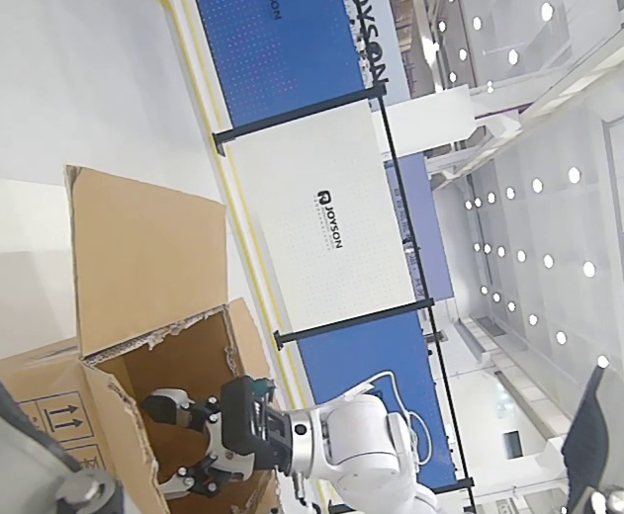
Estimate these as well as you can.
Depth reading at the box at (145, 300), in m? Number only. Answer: 0.39
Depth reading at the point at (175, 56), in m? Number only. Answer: 3.18
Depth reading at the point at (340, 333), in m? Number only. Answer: 3.39
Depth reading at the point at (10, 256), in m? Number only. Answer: 0.51
